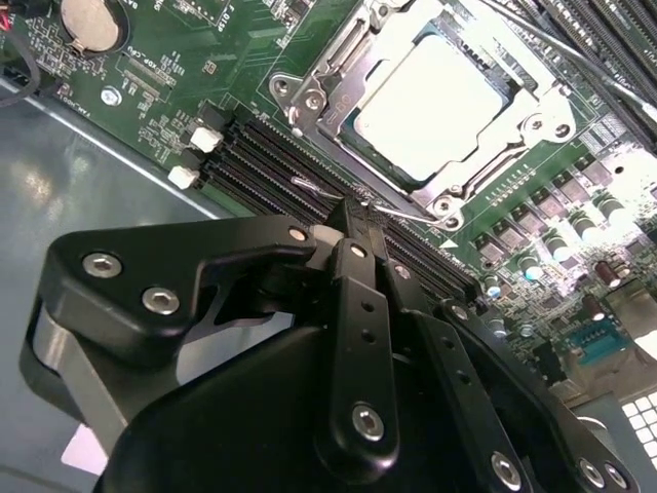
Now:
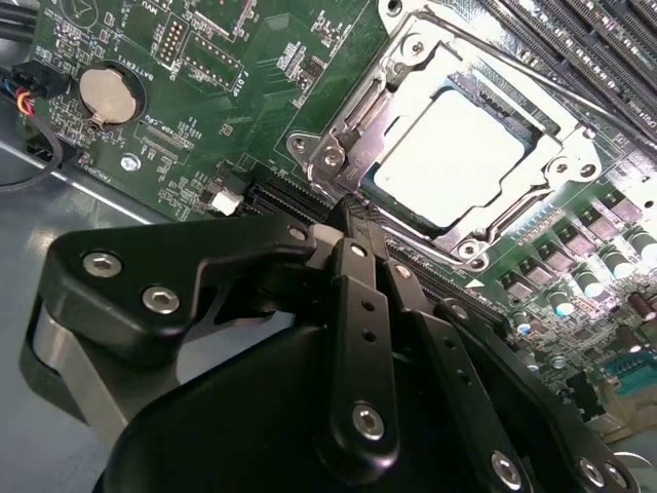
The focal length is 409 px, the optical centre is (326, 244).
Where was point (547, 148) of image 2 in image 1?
[524, 104]
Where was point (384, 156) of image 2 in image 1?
[365, 101]
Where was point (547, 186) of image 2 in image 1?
[523, 144]
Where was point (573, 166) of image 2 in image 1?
[548, 125]
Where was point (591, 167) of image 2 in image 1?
[566, 128]
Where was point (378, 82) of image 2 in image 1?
[362, 23]
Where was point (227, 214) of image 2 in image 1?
[205, 151]
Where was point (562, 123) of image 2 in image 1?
[539, 80]
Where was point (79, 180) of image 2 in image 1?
[57, 110]
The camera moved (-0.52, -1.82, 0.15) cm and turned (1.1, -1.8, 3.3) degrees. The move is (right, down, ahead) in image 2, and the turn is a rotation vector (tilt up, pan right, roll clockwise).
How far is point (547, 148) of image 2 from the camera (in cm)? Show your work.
Match in image 1: (524, 104)
Lens distortion: small
Corrected for the turn = (524, 104) rotated by (-1.1, 1.8, -3.3) degrees = (530, 99)
Shift in y = 99 - 148 = -49 px
Pixels from centre = 99 - 244 = -145 px
Depth = (focal length * move down - pixels from centre * move ahead) / shift = (409 * (-1.82) - (-145) * 0.15) / (-49) = (-744.38 - (-21.75)) / (-49) = -722.63 / (-49) = 14.7 cm
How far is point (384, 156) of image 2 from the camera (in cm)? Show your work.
Match in image 1: (365, 101)
Lens distortion: small
Corrected for the turn = (365, 101) rotated by (-1.1, 1.8, -3.3) degrees = (370, 107)
Shift in y = 107 - 156 = -49 px
Pixels from centre = 107 - 244 = -137 px
Depth = (focal length * move down - pixels from centre * move ahead) / shift = (409 * (-1.82) - (-137) * 0.15) / (-49) = (-744.38 - (-20.55)) / (-49) = -723.83 / (-49) = 14.8 cm
